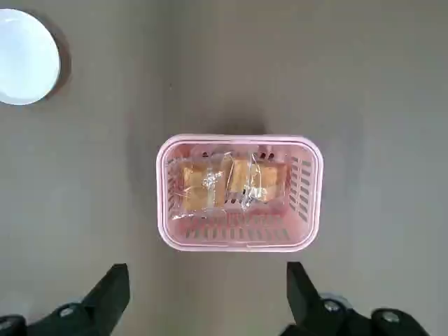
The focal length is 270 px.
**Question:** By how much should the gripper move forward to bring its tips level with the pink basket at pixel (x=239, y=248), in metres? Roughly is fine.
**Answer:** Roughly 0.29 metres ahead of the tips.

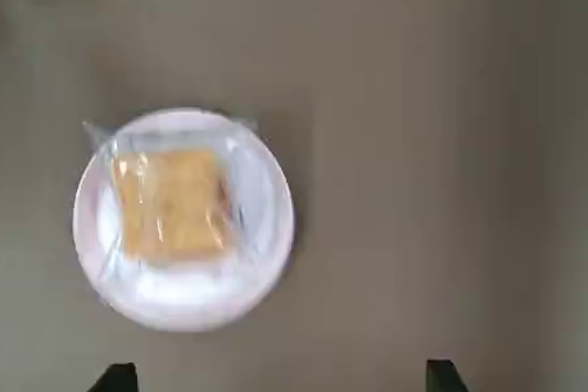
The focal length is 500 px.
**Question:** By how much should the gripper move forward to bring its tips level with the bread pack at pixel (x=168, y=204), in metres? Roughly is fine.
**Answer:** Roughly 0.20 metres ahead of the tips.

